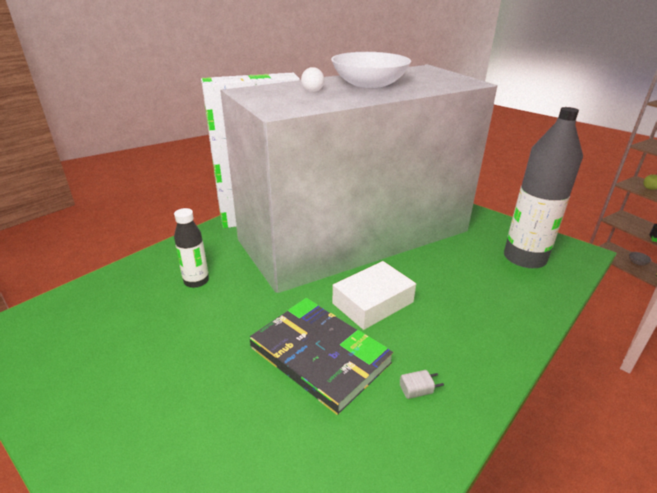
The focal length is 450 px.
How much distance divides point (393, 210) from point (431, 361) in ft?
1.023

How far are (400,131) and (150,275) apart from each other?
0.551 m

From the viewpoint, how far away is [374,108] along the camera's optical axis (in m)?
0.746

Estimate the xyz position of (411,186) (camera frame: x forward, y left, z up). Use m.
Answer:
(0.878, -0.163, 0.116)

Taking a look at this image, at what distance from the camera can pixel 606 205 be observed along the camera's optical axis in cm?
243.3

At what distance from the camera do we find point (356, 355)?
0.683 metres

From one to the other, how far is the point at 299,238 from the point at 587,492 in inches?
53.65

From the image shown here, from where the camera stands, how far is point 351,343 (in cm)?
70.5

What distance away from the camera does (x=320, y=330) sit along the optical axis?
0.727 m

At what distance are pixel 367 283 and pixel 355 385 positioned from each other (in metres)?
0.213

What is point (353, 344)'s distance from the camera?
70.2 cm

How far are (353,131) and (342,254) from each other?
24.3 cm

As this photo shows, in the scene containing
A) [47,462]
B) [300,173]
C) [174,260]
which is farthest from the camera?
[174,260]

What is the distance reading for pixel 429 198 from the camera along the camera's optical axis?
3.018ft

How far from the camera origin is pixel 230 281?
0.872m

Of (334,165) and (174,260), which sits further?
(174,260)

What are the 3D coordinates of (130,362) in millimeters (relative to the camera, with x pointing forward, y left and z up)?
(698, 308, -181)

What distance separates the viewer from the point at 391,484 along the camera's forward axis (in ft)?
1.778

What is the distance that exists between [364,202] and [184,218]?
0.324 meters

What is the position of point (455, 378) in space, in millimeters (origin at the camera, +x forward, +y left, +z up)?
(678, -192, -199)

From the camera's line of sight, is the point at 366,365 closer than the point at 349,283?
Yes

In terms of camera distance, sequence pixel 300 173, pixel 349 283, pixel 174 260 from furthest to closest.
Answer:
1. pixel 174 260
2. pixel 349 283
3. pixel 300 173

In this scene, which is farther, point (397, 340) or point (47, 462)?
point (397, 340)
